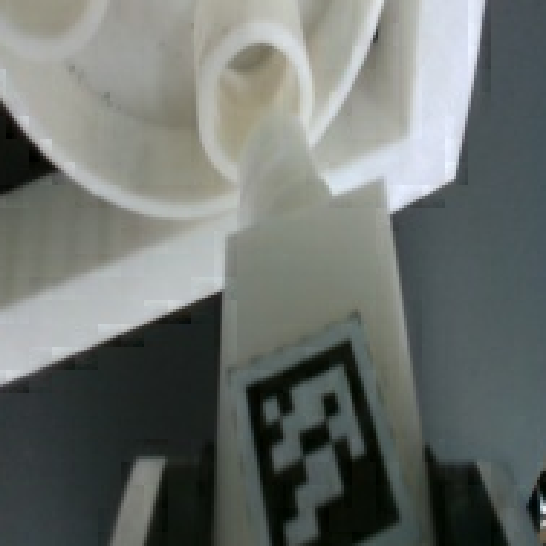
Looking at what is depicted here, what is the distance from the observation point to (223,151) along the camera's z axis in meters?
0.138

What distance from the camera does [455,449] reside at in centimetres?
34.6

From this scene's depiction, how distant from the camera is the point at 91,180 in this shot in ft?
0.435

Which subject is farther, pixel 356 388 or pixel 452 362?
pixel 452 362

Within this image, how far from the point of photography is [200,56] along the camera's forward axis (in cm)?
13.1

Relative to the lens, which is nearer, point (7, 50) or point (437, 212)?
point (7, 50)

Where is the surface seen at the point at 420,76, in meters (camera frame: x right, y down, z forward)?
(0.045, -0.034, 0.136)

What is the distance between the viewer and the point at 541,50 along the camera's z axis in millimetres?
182

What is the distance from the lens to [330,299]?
0.082 metres

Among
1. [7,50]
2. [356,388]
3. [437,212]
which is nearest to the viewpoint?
[356,388]

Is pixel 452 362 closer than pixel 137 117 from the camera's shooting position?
No

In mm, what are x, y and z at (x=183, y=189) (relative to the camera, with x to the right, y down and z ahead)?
(-28, -15, 144)

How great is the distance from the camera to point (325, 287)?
0.083 meters

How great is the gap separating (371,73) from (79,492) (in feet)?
0.669

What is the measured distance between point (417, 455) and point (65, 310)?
4.63 inches

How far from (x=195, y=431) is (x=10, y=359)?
115mm

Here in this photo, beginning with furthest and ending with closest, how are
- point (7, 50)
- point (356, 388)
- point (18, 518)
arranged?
point (18, 518) → point (7, 50) → point (356, 388)

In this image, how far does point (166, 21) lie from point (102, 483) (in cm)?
17.3

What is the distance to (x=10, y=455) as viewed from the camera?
0.229 m

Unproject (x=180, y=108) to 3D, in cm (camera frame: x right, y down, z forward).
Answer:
(-3.1, -3.1, 15.1)

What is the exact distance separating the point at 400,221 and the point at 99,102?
13.3 centimetres

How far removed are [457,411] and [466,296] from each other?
8.3 cm

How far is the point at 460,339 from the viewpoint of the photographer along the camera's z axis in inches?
10.73
